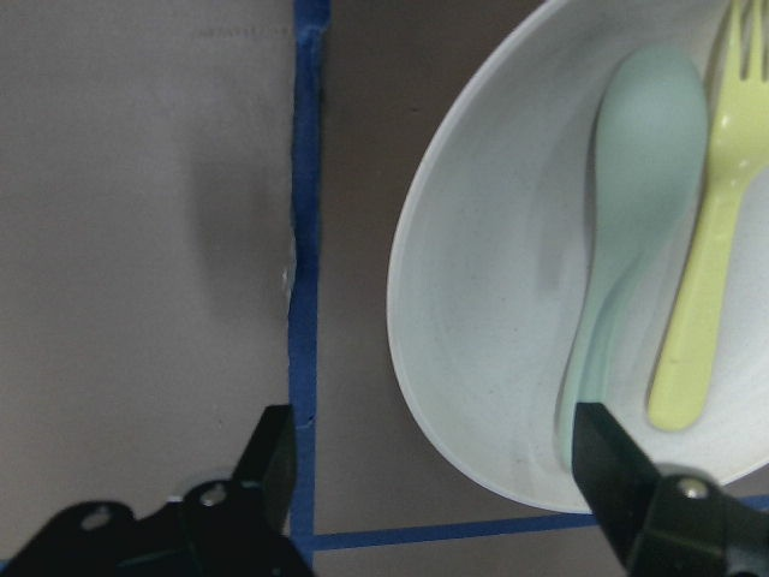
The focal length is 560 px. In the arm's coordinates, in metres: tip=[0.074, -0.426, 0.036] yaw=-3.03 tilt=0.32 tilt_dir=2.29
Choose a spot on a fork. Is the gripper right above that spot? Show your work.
Fork: at (738, 150)
Spot straight below the gripper: (419, 378)
Error right in the picture ≈ 0.104 m
Error up in the picture ≈ 0.064 m
Picture right, in the arm's axes = (cos(yaw), sin(yaw)) = (cos(-3.03), sin(-3.03)) = (-0.994, -0.111)
Picture up, in the arm's axes = (-sin(yaw), cos(yaw)) = (0.111, -0.994)
Move = error right * picture right + error up * picture up = 0.104 * (-0.994, -0.111) + 0.064 * (0.111, -0.994) = (-0.096, -0.075) m
Target = tip + move = (0.074, -0.426) + (-0.096, -0.075) = (-0.022, -0.501) m
Length of the move = sqrt((-0.096)^2 + (-0.075)^2) = 0.122 m
Lined up (within 0.02 m)? 0.122 >= 0.02, so no
